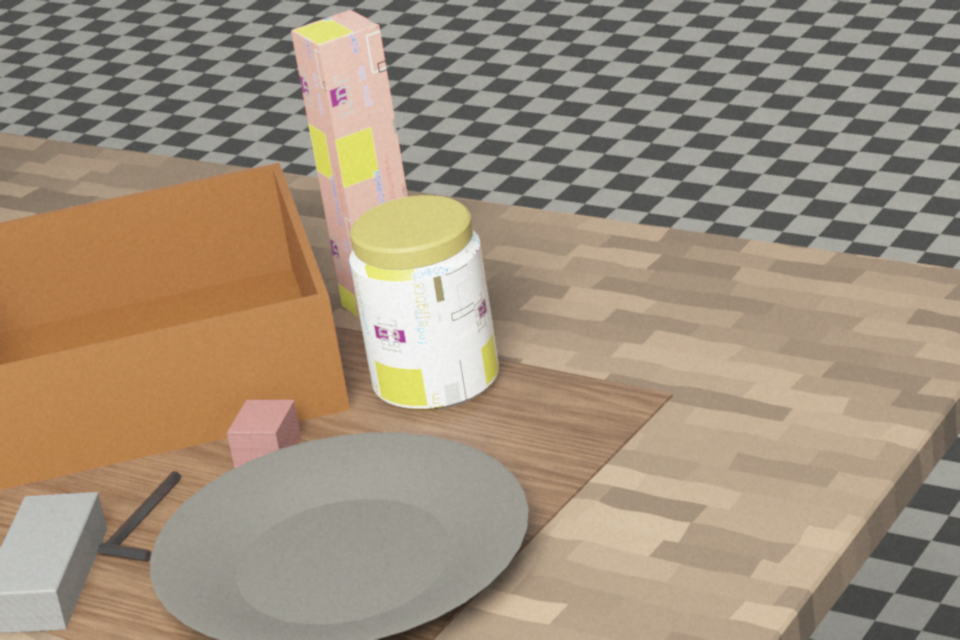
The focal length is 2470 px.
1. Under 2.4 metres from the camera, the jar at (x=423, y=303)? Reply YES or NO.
YES
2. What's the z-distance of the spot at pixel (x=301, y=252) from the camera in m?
About 1.59 metres
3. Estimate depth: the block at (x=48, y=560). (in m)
About 1.40 metres
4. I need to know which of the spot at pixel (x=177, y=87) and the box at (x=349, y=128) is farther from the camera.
The spot at pixel (x=177, y=87)
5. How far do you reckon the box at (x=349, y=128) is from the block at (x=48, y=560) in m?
About 0.36 metres
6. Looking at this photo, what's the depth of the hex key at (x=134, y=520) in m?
About 1.46 metres
